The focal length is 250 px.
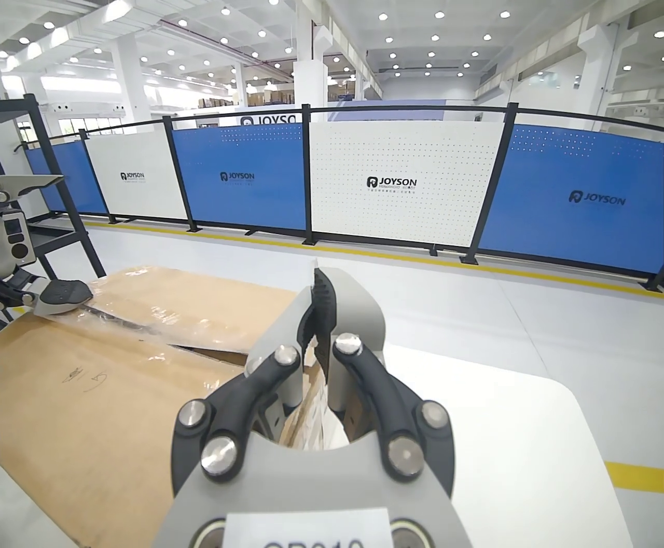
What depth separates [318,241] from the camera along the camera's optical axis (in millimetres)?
2467

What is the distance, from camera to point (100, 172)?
259.7 centimetres

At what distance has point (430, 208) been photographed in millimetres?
2011

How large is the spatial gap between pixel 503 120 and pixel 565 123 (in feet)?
1.421

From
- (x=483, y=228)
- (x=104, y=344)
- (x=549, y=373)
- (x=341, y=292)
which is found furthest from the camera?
(x=483, y=228)

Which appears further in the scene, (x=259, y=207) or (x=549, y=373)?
(x=259, y=207)

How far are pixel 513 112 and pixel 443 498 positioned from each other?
2.377 meters

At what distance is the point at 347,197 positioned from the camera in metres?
2.099

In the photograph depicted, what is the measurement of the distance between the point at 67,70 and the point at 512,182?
6.663 m

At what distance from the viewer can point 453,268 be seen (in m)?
1.983

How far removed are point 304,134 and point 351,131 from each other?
370 millimetres

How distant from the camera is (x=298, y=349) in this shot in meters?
0.088

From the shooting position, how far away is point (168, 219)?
2.713 metres

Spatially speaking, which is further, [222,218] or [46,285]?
[222,218]

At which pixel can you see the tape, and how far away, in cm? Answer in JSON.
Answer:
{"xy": [156, 322], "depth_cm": 23.1}

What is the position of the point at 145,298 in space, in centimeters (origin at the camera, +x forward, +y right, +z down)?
(27.0, -19.4, 2.3)

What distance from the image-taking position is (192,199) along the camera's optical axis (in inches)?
96.60

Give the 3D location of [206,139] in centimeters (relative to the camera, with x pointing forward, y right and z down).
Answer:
(212.0, -102.4, -119.5)
